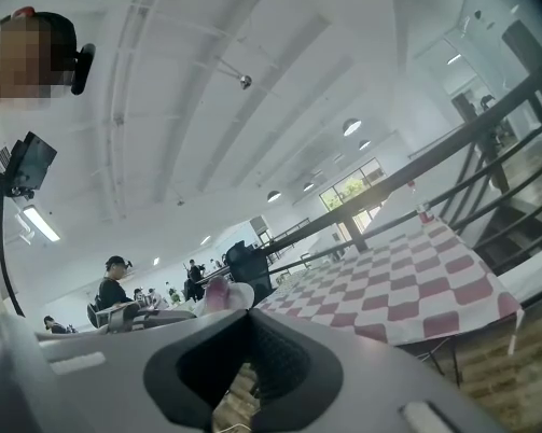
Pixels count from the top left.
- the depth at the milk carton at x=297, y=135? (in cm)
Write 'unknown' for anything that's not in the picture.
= unknown
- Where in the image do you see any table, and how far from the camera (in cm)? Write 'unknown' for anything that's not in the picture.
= x=400, y=279, 48.1 centimetres
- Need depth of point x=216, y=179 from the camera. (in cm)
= 509.7
